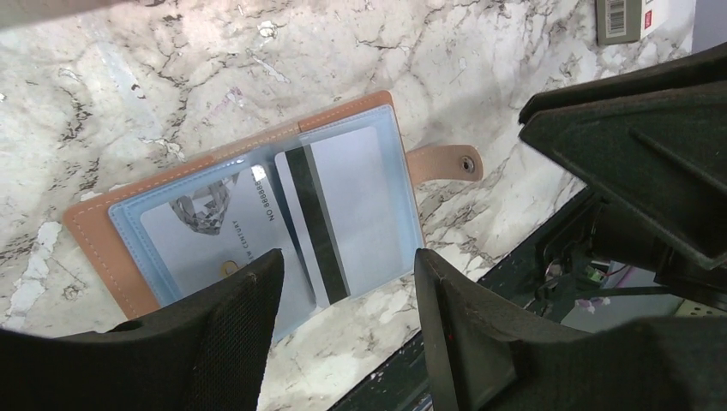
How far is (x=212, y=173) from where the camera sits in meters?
0.161

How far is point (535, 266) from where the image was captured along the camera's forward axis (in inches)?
13.67

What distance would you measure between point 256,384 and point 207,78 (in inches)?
4.83

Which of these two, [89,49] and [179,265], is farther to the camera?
[179,265]

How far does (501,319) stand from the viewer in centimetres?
7.6

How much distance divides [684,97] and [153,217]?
0.642ft

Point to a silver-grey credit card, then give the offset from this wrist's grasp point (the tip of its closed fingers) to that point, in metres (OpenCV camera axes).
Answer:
(201, 235), offset (-0.064, -0.007, 0.011)

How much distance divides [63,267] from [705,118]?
0.235m

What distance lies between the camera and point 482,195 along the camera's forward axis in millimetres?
279

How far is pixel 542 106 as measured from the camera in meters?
0.159

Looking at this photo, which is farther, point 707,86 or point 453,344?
point 707,86

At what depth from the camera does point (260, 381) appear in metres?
0.113

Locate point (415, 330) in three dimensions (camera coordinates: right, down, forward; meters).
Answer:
(0.035, 0.087, 0.269)

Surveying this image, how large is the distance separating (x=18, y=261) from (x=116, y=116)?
0.207 feet

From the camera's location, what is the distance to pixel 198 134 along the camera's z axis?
159 millimetres

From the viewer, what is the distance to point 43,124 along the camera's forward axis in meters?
0.130

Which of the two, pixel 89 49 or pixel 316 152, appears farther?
pixel 316 152

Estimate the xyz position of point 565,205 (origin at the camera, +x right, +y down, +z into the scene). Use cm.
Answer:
(19.1, -0.4, 35.6)
